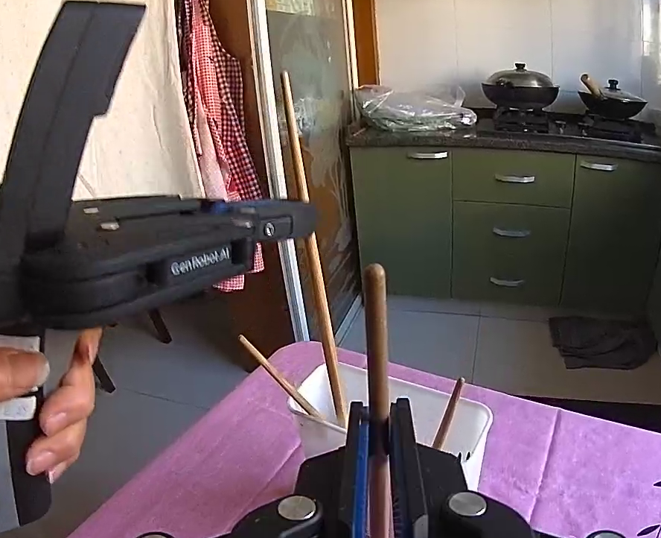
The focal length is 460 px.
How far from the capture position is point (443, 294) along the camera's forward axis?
1.953 m

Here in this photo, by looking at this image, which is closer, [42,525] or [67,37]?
[67,37]

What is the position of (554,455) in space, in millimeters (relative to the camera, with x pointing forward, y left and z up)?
(419, -238, -197)

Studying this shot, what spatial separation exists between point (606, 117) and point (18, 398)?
2.015 metres

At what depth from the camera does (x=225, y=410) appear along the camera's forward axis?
55.9 centimetres

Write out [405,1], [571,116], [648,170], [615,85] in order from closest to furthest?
[648,170], [615,85], [571,116], [405,1]

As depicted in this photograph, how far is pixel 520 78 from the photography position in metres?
1.581

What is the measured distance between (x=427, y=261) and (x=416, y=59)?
98.6 centimetres

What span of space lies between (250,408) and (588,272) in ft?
5.245

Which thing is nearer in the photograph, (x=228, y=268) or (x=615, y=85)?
(x=228, y=268)

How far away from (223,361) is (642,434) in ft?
5.471

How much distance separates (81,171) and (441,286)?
4.842 ft

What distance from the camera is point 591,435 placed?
43.1 cm

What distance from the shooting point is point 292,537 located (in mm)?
72

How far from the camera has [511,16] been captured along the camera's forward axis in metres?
1.773

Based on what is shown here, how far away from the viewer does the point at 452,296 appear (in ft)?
6.373

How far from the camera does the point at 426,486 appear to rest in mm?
84

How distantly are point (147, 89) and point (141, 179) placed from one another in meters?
0.267

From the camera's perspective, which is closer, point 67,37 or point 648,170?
point 67,37

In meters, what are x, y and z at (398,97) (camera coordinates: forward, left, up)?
(1.745, -0.262, 0.694)

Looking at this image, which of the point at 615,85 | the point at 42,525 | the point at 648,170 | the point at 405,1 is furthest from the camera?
the point at 405,1

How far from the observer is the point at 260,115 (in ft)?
3.957

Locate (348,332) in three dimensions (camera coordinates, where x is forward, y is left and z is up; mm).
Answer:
(1941, -77, -270)
